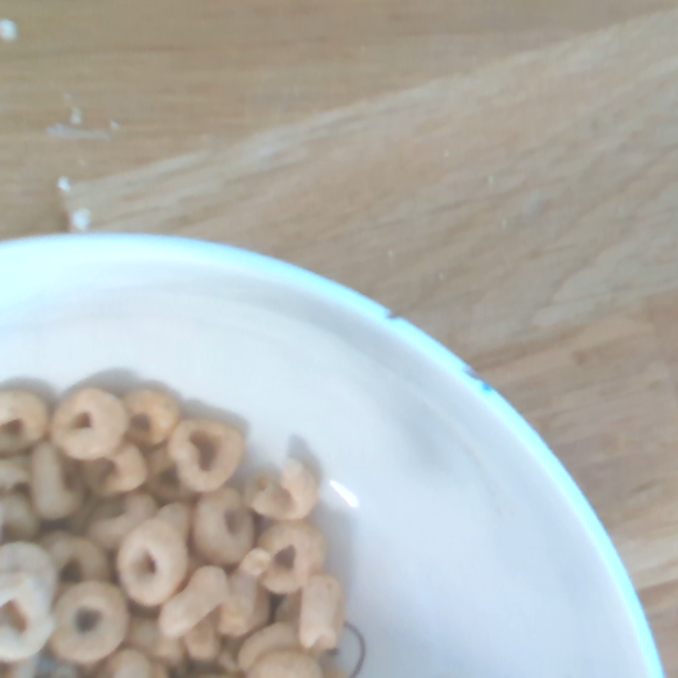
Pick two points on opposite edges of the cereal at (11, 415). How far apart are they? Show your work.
Actual size ≈ 1.1 cm
Endpoints: (11, 390), (11, 454)
Size in pixels = 454 - 390 = 64 px
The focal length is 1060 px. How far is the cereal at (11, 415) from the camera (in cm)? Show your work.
Depth = focal length · actual size / size in pixels = 1060 · 1.1 / 64 = 18.2 cm
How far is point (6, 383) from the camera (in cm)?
17.4
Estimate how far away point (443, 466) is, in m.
0.168
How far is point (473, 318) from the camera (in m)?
0.196
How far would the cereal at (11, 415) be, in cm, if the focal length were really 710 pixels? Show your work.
Depth = focal length · actual size / size in pixels = 710 · 1.1 / 64 = 12.2 cm
